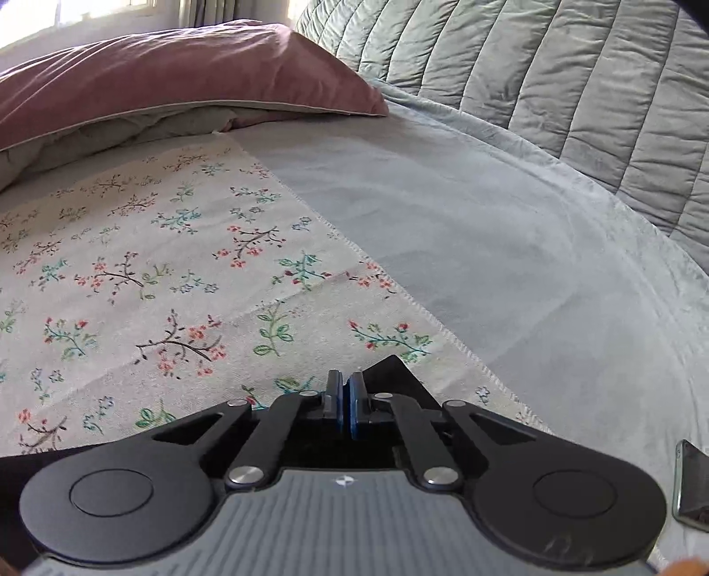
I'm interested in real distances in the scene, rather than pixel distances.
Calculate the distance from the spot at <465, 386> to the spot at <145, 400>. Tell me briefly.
About 185 millimeters apart.
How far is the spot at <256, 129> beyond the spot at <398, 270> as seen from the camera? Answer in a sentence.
The spot at <256, 129> sits 198 millimeters further back.
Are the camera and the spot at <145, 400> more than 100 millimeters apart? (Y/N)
Y
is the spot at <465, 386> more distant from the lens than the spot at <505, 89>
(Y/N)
N
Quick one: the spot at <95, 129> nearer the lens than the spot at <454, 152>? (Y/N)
Y
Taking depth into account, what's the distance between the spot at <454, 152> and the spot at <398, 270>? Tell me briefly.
Roughly 361 millimeters.
